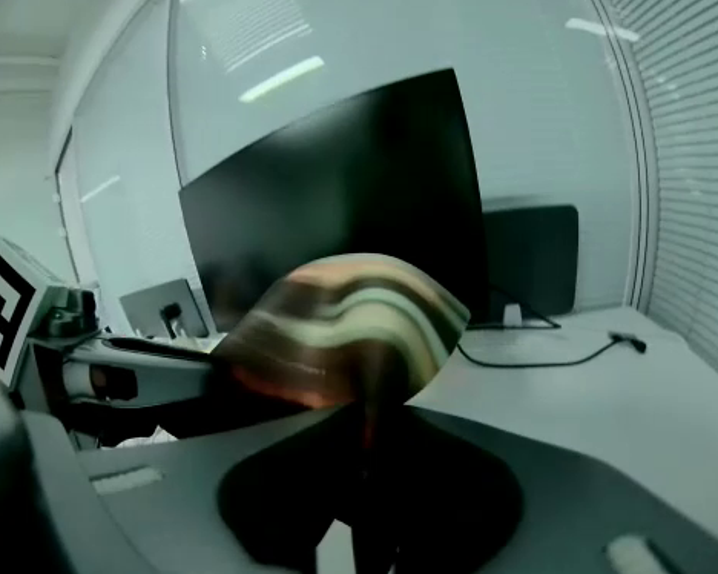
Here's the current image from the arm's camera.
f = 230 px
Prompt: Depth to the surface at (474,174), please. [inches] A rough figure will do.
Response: 11

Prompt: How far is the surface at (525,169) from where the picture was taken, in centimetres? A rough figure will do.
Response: 41

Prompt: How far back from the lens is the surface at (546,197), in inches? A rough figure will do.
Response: 16

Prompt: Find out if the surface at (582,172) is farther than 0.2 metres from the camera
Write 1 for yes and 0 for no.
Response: 1

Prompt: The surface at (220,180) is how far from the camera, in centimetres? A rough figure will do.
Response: 45

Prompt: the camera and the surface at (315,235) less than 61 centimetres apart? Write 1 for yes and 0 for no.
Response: 1

